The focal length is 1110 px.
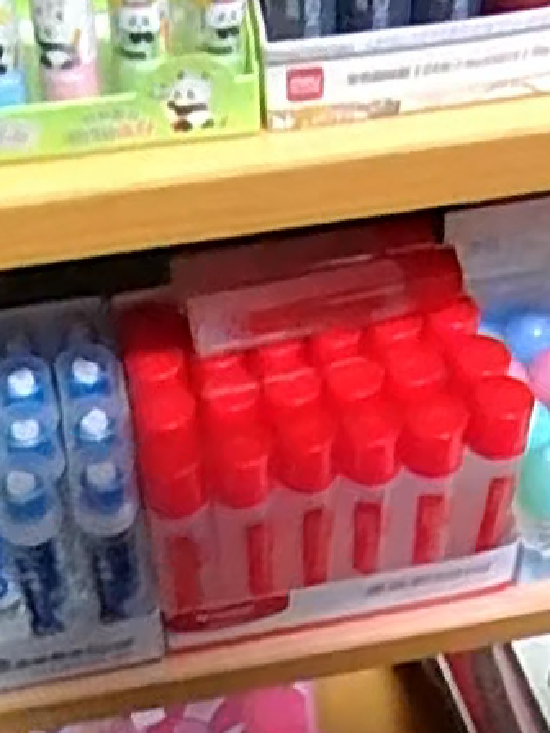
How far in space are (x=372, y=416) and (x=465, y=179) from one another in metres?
0.142

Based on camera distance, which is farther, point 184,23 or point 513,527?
point 513,527

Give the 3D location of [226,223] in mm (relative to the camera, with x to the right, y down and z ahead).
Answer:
(-16, -46, 359)

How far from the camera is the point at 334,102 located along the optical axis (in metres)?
0.359

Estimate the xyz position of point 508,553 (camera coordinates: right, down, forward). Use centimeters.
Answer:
(11.2, 9.0, 54.4)

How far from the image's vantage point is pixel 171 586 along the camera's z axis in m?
0.507

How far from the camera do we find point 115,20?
1.090 ft

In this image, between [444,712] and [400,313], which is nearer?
[400,313]

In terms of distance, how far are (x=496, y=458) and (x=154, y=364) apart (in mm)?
158

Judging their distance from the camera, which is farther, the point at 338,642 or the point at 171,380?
the point at 338,642

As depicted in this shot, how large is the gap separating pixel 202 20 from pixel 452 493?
25.5 centimetres

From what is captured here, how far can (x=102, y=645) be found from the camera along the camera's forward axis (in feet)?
1.711

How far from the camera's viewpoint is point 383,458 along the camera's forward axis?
484 millimetres

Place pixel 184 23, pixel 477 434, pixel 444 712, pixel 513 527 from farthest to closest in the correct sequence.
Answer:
pixel 444 712, pixel 513 527, pixel 477 434, pixel 184 23

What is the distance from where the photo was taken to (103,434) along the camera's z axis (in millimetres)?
483

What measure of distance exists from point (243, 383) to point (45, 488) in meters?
0.105

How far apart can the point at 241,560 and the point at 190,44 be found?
0.248m

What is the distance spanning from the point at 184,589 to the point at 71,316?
13.9cm

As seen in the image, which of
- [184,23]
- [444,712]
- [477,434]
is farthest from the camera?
[444,712]

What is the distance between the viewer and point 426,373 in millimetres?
509

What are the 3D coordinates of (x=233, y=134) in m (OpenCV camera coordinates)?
(-0.014, -0.075, 0.359)

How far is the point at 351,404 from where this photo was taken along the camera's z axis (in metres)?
0.493

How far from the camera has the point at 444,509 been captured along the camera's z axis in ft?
1.667
